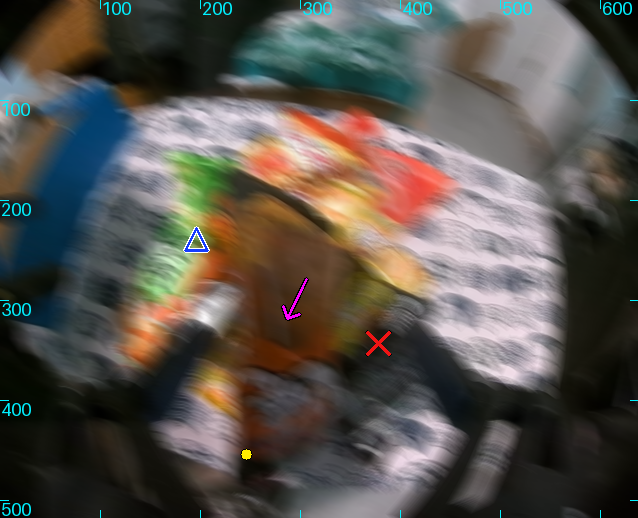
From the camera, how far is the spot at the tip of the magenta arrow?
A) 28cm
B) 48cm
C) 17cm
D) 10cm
D) 10cm
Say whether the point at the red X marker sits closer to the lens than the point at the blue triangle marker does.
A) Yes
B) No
B) No
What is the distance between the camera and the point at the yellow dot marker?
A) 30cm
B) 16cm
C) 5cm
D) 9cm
D) 9cm
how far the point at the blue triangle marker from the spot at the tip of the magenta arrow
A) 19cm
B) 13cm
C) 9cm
C) 9cm
